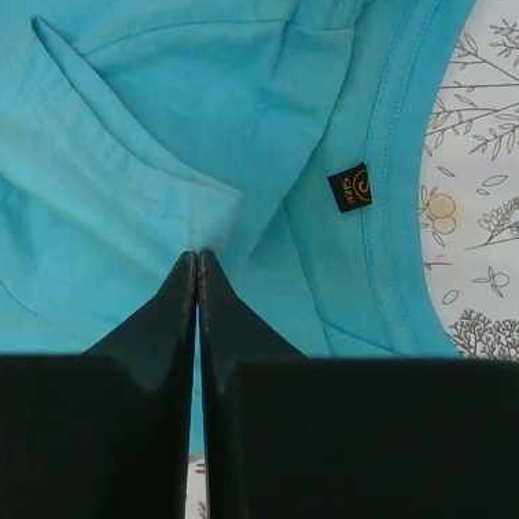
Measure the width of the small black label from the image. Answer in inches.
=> 0.6 inches
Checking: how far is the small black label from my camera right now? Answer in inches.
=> 8.6 inches
